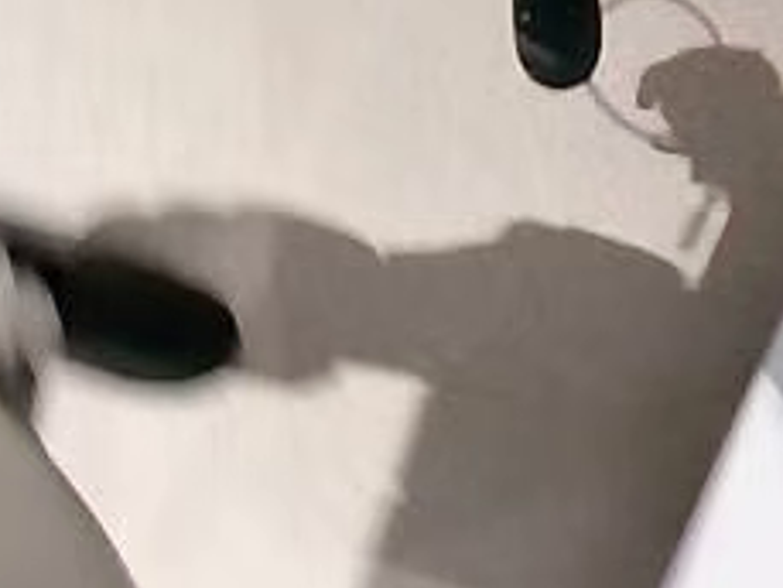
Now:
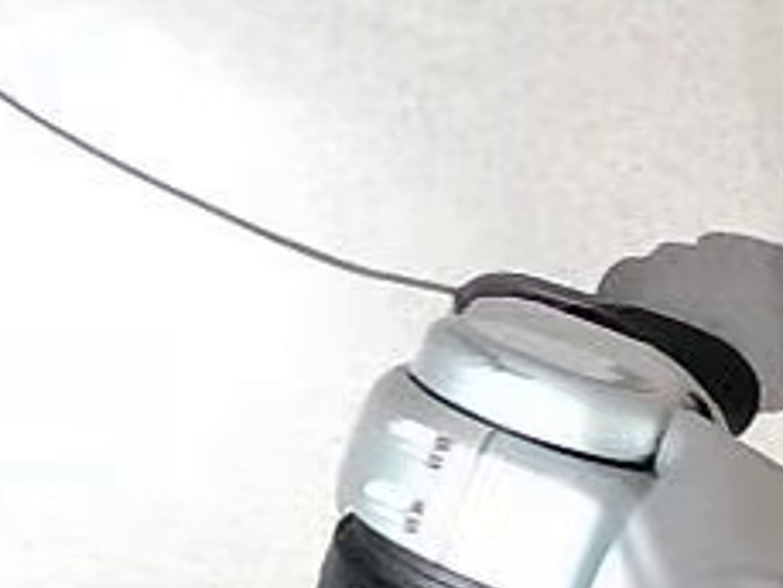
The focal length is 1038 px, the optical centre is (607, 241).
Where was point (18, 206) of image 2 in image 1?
out of view
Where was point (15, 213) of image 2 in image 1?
out of view
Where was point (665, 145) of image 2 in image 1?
[161, 12]
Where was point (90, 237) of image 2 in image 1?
out of view
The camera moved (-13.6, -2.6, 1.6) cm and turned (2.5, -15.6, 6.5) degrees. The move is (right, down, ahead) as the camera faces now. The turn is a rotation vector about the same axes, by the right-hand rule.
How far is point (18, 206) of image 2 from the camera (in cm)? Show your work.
Match in image 1: out of view, so can't triangulate
Estimated depth ≈ 57.9 cm
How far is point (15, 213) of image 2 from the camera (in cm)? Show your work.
Match in image 1: out of view, so can't triangulate
Estimated depth ≈ 57.8 cm
